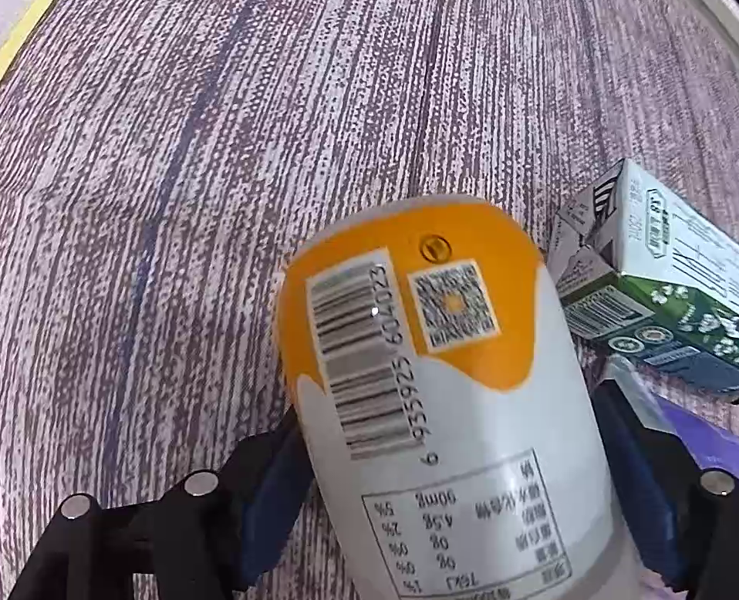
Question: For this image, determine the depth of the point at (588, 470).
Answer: about 3.0 in

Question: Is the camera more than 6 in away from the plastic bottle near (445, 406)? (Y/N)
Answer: N

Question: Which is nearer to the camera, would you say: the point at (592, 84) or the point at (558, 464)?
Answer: the point at (558, 464)

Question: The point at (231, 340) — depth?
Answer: about 4.9 in

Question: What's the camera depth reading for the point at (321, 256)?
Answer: about 3.4 in

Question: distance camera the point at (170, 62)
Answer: about 5.4 in

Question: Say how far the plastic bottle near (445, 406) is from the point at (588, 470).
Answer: about 1.2 in

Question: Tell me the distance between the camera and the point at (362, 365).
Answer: about 3.1 in

